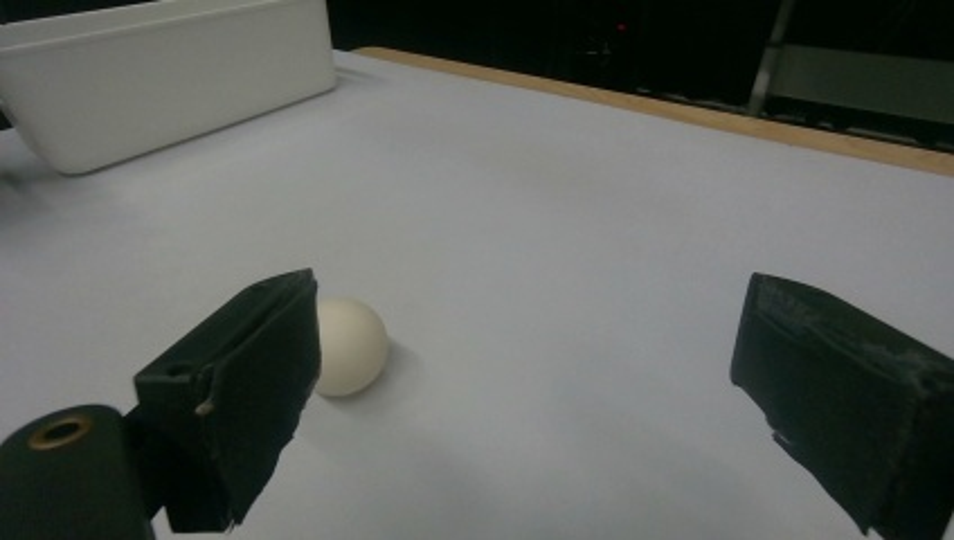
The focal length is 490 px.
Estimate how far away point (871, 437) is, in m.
0.063
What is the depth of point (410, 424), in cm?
19.8
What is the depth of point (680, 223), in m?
0.306
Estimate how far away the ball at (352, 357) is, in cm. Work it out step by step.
Actual size ≈ 3.7 cm
Opposite edges: (352, 395), (354, 301)
Size in the image = √((354 - 352)² + (395 - 301)²) = 94 px
Distance = focal length × actual size / size in the image = 490 × 3.7 / 94 = 19.3 cm
